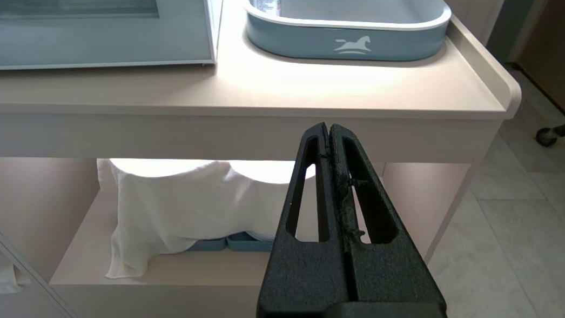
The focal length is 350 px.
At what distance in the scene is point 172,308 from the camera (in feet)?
2.86

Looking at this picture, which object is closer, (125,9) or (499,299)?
(125,9)

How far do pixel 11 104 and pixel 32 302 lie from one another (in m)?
0.62

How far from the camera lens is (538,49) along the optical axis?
2.06 metres

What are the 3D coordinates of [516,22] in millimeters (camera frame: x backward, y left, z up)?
(-2094, -1463, 850)

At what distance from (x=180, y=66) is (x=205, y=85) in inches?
2.60

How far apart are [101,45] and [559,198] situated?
70.96 inches

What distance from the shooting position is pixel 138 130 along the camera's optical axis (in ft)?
1.55

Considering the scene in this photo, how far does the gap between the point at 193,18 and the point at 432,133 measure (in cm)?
35.2

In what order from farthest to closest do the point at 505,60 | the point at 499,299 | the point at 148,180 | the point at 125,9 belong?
the point at 505,60
the point at 499,299
the point at 148,180
the point at 125,9

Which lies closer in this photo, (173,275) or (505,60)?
(173,275)

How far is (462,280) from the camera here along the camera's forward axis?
1.22 m

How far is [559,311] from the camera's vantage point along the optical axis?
115.8 cm

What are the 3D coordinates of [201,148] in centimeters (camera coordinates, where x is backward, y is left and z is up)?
(-49.7, 11.3, 1.5)

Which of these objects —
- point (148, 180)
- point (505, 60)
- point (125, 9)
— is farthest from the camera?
point (505, 60)

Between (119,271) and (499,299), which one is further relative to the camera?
(499,299)

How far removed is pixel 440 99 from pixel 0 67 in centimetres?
58.3

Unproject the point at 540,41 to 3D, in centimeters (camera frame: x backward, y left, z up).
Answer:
(-205.1, -158.7, 72.0)

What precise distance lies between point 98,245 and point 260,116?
25.20 inches

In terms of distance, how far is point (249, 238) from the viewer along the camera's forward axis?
0.83 metres

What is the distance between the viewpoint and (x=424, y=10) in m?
0.62

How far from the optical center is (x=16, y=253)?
2.334 ft

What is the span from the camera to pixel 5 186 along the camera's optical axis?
0.67 m
